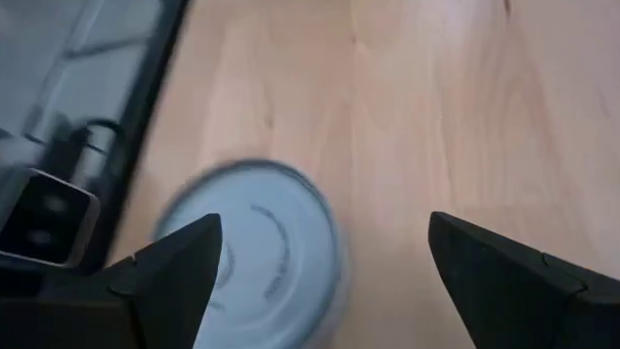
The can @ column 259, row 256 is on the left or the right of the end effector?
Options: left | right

left

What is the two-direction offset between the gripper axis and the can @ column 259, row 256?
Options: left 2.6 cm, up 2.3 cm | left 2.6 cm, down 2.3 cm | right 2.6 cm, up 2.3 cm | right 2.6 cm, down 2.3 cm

left 2.6 cm, down 2.3 cm

